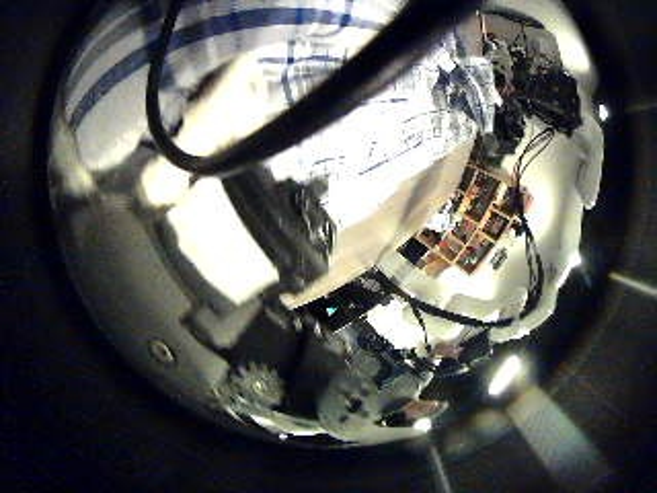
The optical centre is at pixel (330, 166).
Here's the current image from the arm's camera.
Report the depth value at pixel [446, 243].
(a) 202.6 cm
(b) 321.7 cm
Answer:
(a)
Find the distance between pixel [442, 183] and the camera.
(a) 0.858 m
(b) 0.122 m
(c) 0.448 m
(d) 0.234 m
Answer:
(c)
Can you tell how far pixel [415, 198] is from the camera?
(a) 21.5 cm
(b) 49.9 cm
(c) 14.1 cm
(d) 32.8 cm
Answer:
(d)
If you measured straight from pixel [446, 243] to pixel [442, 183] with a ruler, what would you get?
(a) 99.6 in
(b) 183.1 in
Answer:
(a)
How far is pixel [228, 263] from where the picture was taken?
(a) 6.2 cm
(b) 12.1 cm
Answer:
(b)
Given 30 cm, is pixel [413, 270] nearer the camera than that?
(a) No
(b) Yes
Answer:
(a)
